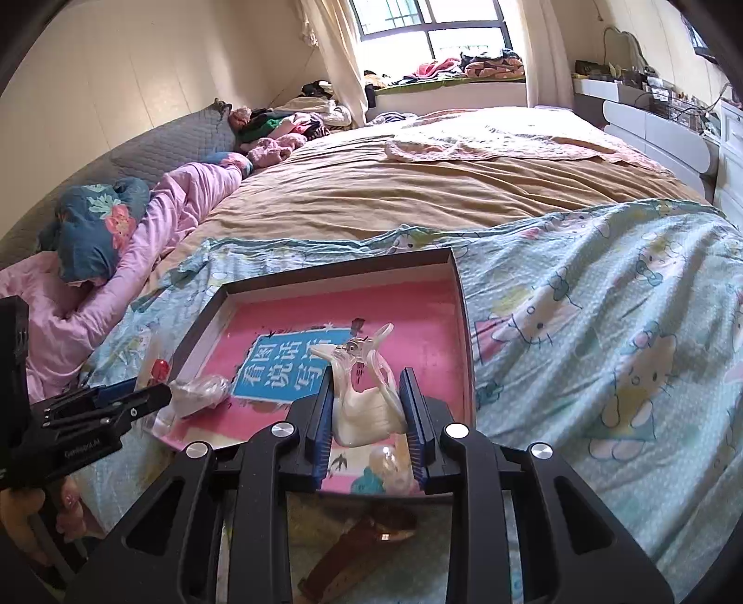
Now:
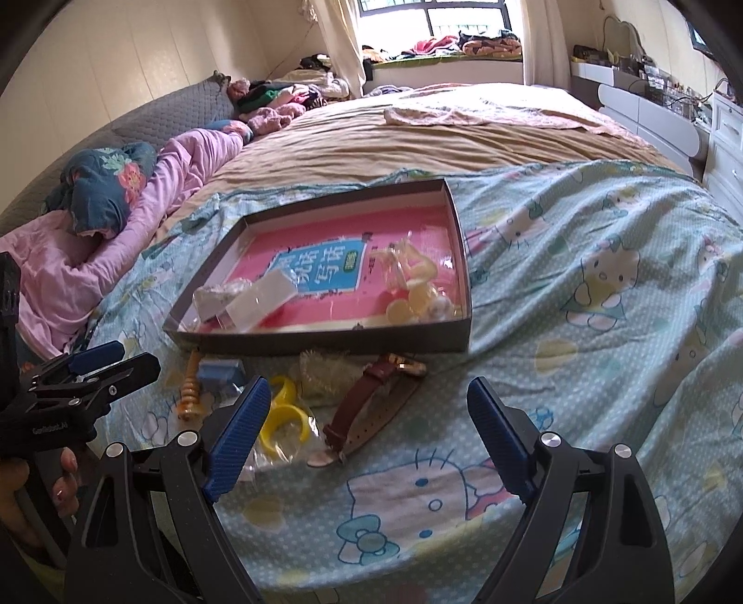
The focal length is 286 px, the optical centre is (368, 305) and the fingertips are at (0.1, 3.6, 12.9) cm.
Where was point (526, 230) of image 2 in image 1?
[549, 319]
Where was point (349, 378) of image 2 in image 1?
[328, 530]
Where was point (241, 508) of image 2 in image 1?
out of view
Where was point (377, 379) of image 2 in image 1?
[354, 551]
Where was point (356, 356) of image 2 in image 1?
[337, 500]
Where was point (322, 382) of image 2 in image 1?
[301, 524]
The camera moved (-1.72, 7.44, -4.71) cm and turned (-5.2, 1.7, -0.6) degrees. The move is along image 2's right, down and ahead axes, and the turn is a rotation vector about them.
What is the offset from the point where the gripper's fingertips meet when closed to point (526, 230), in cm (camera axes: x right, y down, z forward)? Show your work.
Same point in image 1: (549, 319)
Lens distortion: too large to triangulate
Depth ≈ 26.5 cm
Right of the camera ≈ 16.9 cm
Down from the camera ≈ -8.1 cm
Offset = (right, down, depth) − fingertips = (16.9, -8.1, 26.5) − (0.1, 3.6, 12.9) = (16.8, -11.7, 13.6) cm
If I closed now, would that point be between the fingertips? no
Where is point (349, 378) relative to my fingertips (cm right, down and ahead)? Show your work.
Same point in image 1: (328, 530)
Lens distortion: too large to triangulate
Depth ≈ 18.7 cm
Right of the camera = (x − centre x) × depth / focal length = (349 − 368) × 18.7 / 286 = -1.2 cm
Down from the camera = (y − centre y) × depth / focal length = (378 − 305) × 18.7 / 286 = 4.8 cm
Offset = (right, down, depth) − fingertips = (-1.2, 4.8, 18.7) − (0.1, 3.6, 12.9) = (-1.3, 1.2, 5.8) cm
If I closed now, would that point be between the fingertips? no
